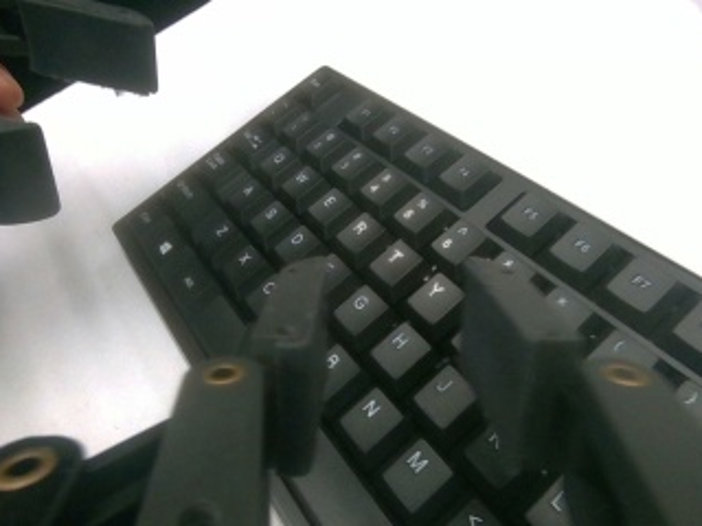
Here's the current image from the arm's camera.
### How far away from the viewer does point x=586, y=119 sit, in centimeters? Round it. Digits only.
20

### depth check: point x=91, y=200 vs point x=14, y=193, which is farther
point x=91, y=200

### How far is point x=62, y=277 from me, looking through this camera, in centimeters? Round it. Digits only.
23

### Who's farther from the camera here, point x=288, y=342 or point x=20, y=130?
point x=20, y=130

### How far away does point x=84, y=218 sit from the point where this was shot, in centimeters? Round it. Digits only.
25

### Find the real distance, not the image one, between point x=586, y=119 and point x=288, y=342. Report lengths in centimeters. Round it. Digits only.
18

